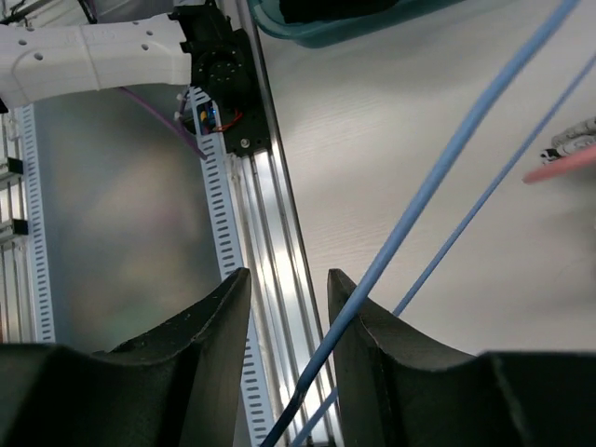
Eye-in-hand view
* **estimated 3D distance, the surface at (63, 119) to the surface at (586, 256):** 84 cm
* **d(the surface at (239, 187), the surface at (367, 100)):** 22 cm
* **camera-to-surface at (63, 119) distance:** 67 cm
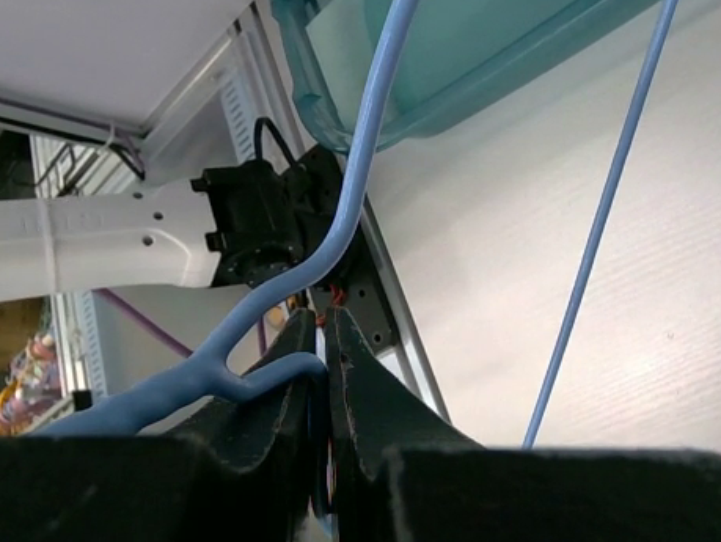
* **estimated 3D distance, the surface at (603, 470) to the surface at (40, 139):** 112 cm
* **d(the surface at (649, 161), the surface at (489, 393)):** 19 cm
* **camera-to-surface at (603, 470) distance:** 3 cm
